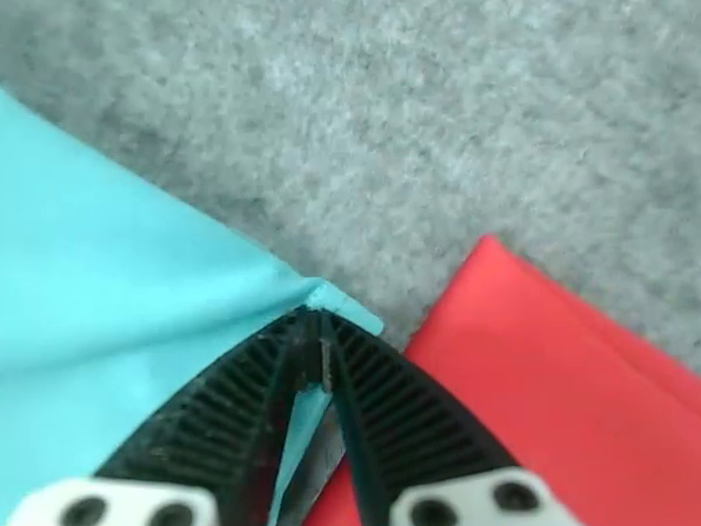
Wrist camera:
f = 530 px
Of the spot at column 672, row 235 and the spot at column 307, row 37, which sits deeper in the scene?
The spot at column 672, row 235, I'd say.
Distance of the spot at column 649, row 403 from the lens, in metres? Round it.
Estimated at 0.13 metres.
Depth of the spot at column 240, row 233 from the viewer, in metres? Round it.
I'd estimate 0.12 metres.
If you stretched a string from the spot at column 324, row 105 straight to the spot at column 649, row 403, how long would it be, in metres? Round it.
Straight line: 0.10 metres.
what depth is the spot at column 324, row 105 at
Use metres. Round it.
The spot at column 324, row 105 sits about 0.11 metres away.
Say the depth of the spot at column 120, row 310. Use metres. Round it.
Depth: 0.12 metres.
